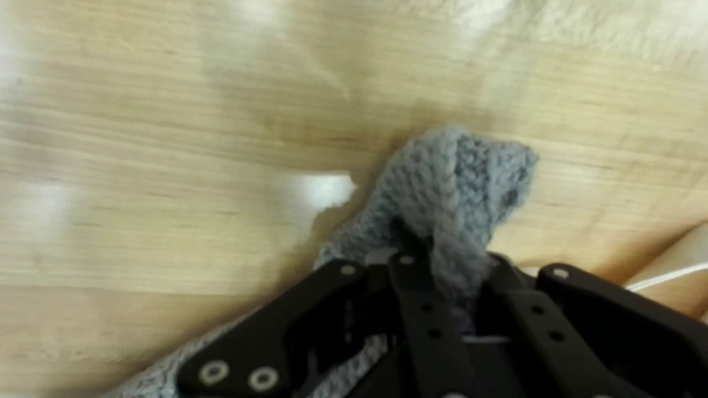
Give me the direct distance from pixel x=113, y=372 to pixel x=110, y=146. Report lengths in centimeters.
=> Straight line: 13.5 cm.
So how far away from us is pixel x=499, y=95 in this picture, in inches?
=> About 5.7 in.
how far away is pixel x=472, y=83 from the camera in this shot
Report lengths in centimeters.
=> The camera is 14.1 cm from pixel x=472, y=83.
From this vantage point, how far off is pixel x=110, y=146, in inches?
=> Its depth is about 5.6 in.
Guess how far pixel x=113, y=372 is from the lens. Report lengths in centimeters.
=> Roughly 21.1 cm from the viewpoint.
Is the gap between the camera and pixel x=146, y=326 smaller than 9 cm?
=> no
